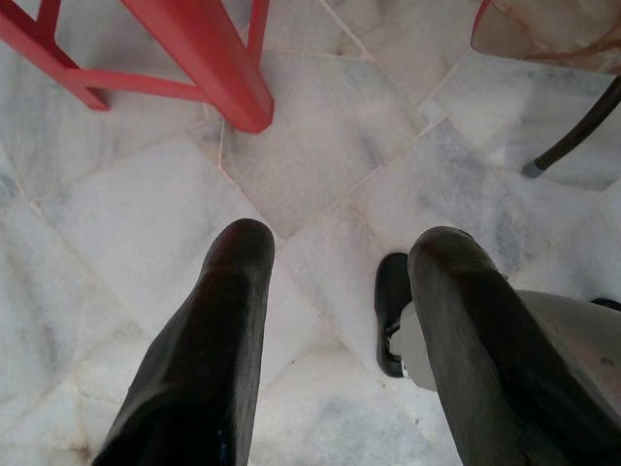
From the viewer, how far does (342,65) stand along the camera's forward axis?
2.202 feet

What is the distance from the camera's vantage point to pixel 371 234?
0.660 meters

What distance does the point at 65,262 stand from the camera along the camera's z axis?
706 mm

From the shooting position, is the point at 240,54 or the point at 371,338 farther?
the point at 371,338

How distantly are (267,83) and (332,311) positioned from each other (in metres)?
0.406

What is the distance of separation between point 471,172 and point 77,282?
0.717 metres

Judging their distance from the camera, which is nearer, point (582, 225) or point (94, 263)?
point (582, 225)

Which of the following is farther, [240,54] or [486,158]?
[486,158]

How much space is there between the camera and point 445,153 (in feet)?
2.146

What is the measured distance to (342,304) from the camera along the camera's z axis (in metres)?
0.660

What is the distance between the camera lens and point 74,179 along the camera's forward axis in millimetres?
706

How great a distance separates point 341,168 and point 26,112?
586 mm

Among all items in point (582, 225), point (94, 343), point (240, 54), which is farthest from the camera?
point (94, 343)

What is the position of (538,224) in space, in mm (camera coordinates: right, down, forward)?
(371, -12, 640)

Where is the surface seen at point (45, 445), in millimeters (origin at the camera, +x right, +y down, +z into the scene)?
(-484, 386, 707)

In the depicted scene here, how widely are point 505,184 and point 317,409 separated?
0.488 metres

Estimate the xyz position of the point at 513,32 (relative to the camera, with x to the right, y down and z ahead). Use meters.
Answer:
(0.187, -0.185, 0.360)

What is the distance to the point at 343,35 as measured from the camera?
2.205 feet

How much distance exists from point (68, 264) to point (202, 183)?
28.9 centimetres

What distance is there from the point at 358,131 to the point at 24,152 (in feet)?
1.998

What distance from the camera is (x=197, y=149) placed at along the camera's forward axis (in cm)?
68.6

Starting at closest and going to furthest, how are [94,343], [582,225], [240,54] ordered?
1. [240,54]
2. [582,225]
3. [94,343]

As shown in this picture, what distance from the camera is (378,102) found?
2.181 feet
